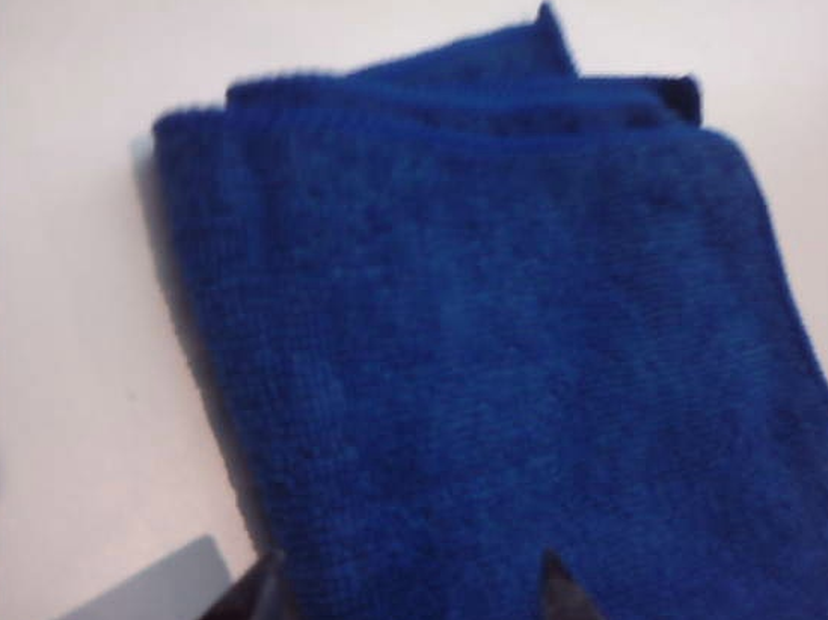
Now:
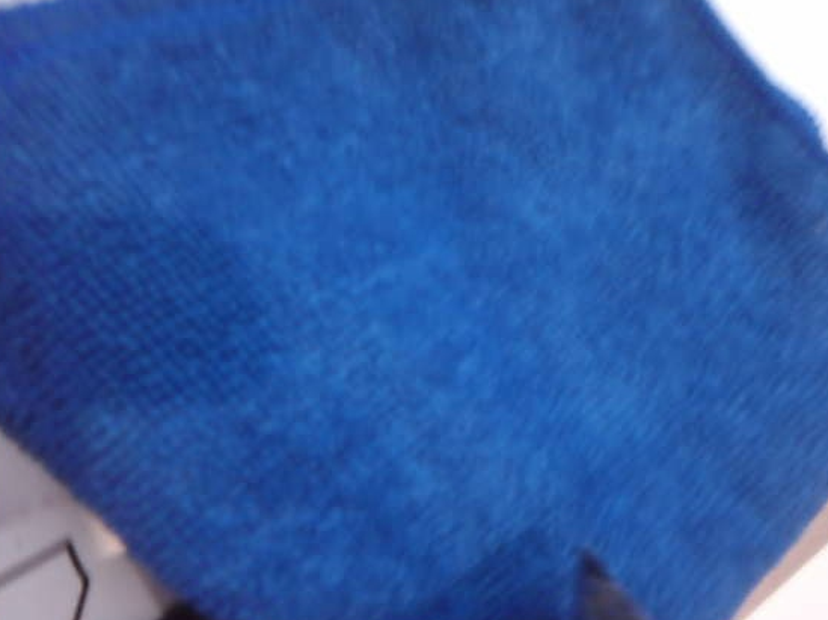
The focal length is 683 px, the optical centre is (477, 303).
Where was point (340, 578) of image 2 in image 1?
moved
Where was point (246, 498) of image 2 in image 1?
moved
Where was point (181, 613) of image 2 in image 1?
on the gripper
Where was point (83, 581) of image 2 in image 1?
out of view
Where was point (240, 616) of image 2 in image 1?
on the gripper
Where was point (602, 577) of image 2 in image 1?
on the gripper
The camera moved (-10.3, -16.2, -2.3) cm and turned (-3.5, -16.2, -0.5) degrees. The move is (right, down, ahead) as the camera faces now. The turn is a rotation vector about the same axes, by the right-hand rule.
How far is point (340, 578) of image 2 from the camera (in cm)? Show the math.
Match in image 1: it moved, so can't triangulate
Estimated depth ≈ 9.9 cm
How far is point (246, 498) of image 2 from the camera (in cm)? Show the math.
Match in image 1: it moved, so can't triangulate
Estimated depth ≈ 9.6 cm
